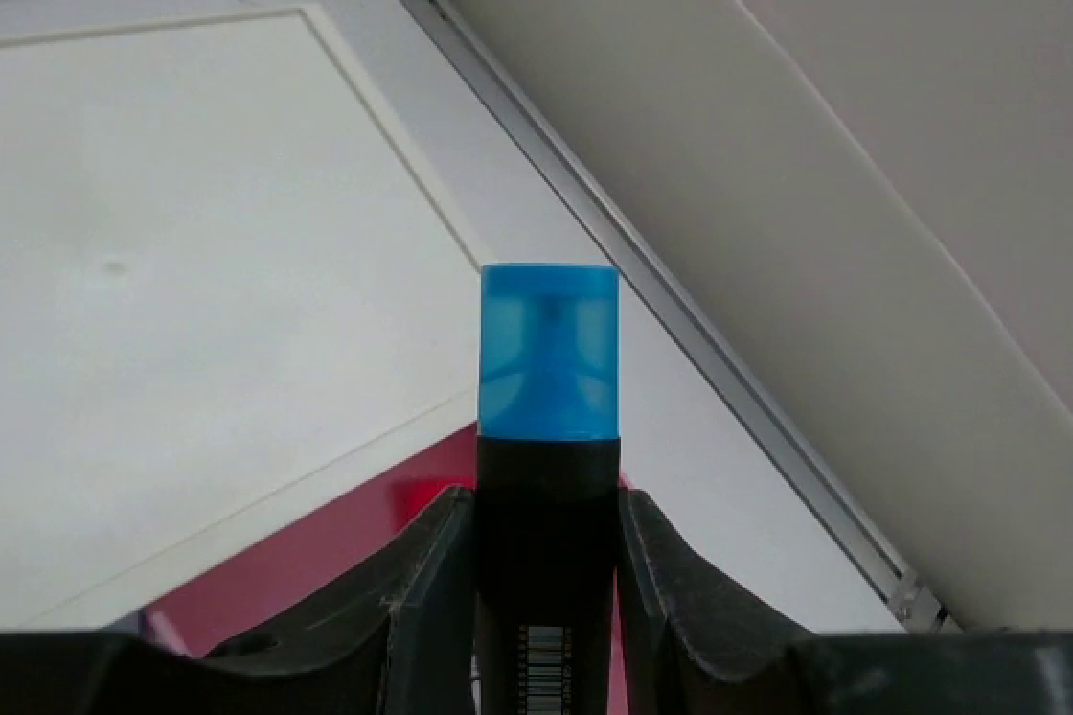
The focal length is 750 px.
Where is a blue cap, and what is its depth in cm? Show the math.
Location: (547, 315)
Opposite edges: (548, 265), (548, 439)
Size in the image = 439 - 265 = 174 px
Physical size ≈ 2.9 cm
Distance = focal length * physical size / size in the image = 750 * 2.9 / 174 = 12.5 cm
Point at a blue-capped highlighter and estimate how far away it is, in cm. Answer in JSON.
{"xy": [547, 401], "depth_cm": 12.3}
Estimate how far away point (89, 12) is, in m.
0.415
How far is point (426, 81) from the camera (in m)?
0.506
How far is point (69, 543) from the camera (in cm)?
17.3
